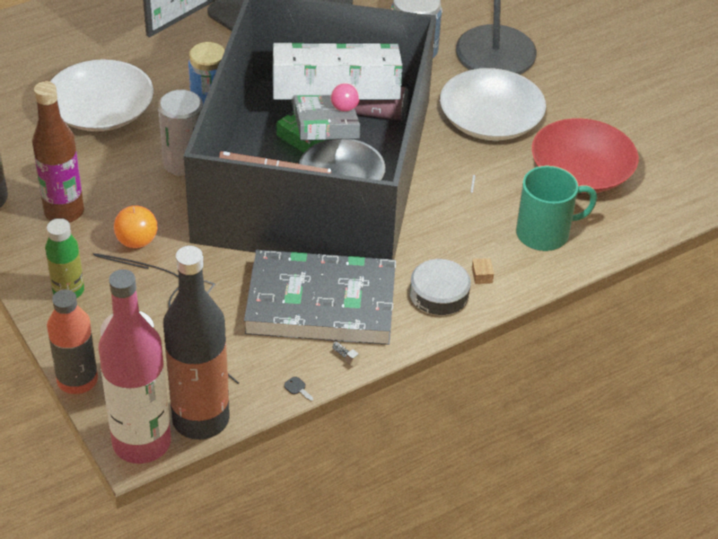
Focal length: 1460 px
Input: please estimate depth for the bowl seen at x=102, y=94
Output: Roughly 2.37 m
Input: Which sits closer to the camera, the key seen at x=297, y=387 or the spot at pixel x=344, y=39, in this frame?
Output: The key seen at x=297, y=387
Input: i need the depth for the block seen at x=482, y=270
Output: Roughly 2.09 m
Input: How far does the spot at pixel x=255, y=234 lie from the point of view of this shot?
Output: Roughly 2.10 m
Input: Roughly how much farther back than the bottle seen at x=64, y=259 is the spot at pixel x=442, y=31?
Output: Roughly 0.53 m
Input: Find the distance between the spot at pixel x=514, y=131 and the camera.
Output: Roughly 2.33 m
